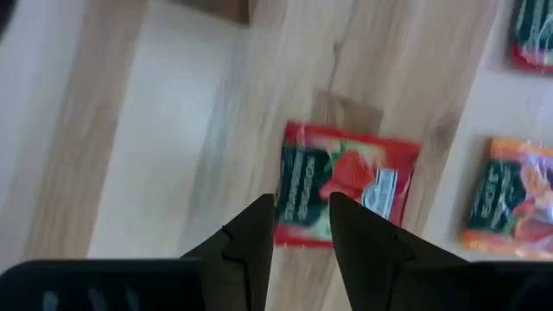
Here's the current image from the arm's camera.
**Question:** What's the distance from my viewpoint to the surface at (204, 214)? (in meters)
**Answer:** roughly 0.148 m

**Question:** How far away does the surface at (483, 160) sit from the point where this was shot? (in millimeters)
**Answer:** roughly 158 mm

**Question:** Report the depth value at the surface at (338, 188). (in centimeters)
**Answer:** roughly 14.7 cm

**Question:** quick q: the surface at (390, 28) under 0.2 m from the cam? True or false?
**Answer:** true

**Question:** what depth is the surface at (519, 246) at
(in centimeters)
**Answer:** roughly 16.2 cm

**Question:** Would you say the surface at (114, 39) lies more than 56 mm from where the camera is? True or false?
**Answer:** true

